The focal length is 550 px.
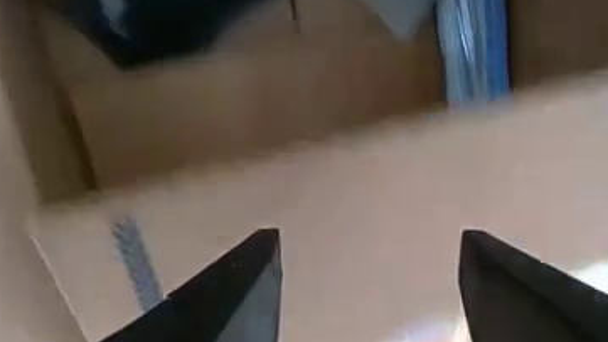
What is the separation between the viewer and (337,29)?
0.843 feet

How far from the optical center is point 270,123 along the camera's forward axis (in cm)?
26.2

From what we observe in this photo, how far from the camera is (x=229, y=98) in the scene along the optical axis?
0.831ft

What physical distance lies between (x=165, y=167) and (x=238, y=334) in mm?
194

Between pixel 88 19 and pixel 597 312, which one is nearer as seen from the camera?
pixel 597 312

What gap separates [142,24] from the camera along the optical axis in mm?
231

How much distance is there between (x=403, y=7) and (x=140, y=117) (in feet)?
0.431

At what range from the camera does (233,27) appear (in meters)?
0.243

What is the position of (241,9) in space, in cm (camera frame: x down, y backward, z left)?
(-7.1, -24.1, 2.7)

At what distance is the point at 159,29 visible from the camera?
23.4cm

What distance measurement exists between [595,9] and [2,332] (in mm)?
299

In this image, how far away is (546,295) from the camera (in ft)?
0.244

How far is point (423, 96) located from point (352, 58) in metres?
0.044

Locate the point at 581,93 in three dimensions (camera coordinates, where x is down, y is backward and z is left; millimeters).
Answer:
(-26, -182, -94)

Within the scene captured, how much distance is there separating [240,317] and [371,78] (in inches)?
8.36

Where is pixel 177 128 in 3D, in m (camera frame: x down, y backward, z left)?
(-0.019, -0.251, 0.057)

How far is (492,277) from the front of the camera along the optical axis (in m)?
0.088

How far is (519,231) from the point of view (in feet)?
0.671

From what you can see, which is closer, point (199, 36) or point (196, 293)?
point (196, 293)

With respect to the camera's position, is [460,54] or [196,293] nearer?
[196,293]

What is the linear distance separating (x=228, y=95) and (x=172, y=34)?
36 millimetres
